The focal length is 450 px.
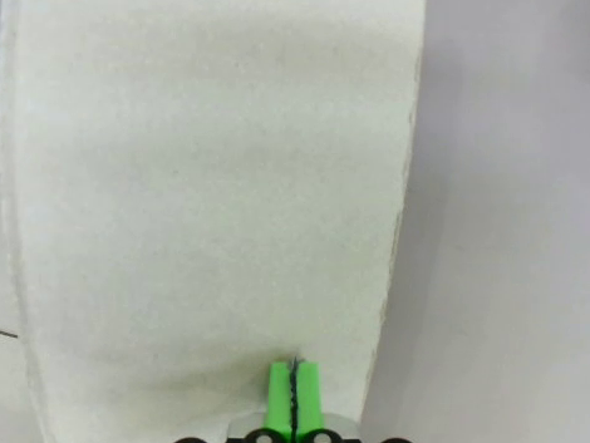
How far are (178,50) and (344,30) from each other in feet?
0.14

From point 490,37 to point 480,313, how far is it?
13.7 cm

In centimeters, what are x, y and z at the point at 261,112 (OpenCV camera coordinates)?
(-0.8, -2.8, 11.1)

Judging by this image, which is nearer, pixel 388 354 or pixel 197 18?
pixel 197 18

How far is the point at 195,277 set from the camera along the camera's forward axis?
0.391ft

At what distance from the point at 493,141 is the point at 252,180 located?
0.13 m

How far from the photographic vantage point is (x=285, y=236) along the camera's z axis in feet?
0.40

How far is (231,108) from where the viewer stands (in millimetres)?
110

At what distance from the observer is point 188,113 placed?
0.11m

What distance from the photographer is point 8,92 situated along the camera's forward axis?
0.323 ft

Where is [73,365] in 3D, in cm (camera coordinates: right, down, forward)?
(-6.6, 4.2, 11.7)

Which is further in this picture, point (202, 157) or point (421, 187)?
point (421, 187)

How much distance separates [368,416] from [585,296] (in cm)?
14.3

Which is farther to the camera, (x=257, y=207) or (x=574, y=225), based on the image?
(x=574, y=225)

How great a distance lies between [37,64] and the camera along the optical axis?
98mm

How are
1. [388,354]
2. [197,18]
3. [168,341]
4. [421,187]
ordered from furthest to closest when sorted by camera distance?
1. [388,354]
2. [421,187]
3. [168,341]
4. [197,18]

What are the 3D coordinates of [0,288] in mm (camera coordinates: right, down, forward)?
(-168, 35, 216)

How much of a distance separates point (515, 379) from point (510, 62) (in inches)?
6.80

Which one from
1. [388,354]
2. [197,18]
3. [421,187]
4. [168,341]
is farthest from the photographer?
[388,354]

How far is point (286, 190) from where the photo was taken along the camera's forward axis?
0.12 m

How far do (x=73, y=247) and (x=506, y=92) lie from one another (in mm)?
189

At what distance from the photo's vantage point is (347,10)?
4.23 inches

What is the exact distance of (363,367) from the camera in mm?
138
